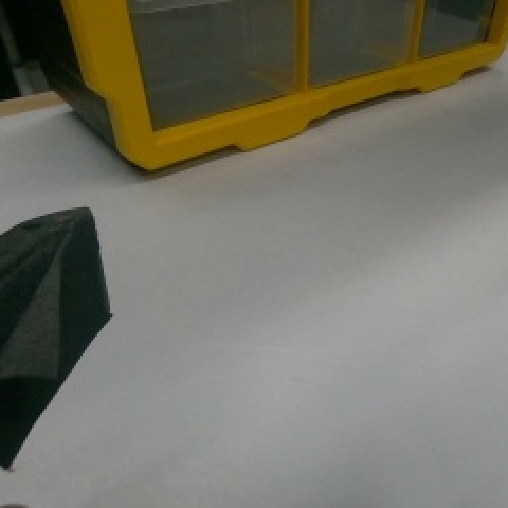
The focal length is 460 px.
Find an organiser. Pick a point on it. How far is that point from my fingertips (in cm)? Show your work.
Where the fingertips would meet: at (331, 234), depth ≈ 10.8 cm
Organiser: at (191, 77), depth ≈ 27.4 cm
Ahead = object depth - fingertip depth = 27.4 - 10.8 = 16.6 cm
Right of the fingertips ≈ -7.6 cm
Down from the fingertips ≈ -10.1 cm
Straight-line distance = sqrt(ahead^2 + right^2 + down^2) = sqrt(16.6^2 + (-7.6)^2 + (-10.1)^2) = 20.9 cm
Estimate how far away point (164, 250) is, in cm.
23.2
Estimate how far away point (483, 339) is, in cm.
19.1
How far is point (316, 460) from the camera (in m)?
0.149
